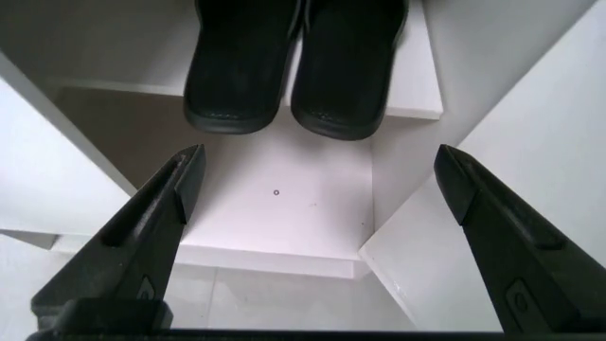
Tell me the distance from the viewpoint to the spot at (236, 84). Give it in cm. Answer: Roughly 22.9 cm
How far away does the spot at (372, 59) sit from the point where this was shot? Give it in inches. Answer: Roughly 9.6 in
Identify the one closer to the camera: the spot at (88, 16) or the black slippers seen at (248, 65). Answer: The black slippers seen at (248, 65)
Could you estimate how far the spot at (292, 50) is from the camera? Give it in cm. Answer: Roughly 25.4 cm
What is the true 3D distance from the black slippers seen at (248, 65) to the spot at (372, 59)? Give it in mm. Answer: Roughly 97 mm
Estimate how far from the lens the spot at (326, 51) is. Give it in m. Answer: Roughly 0.241 m
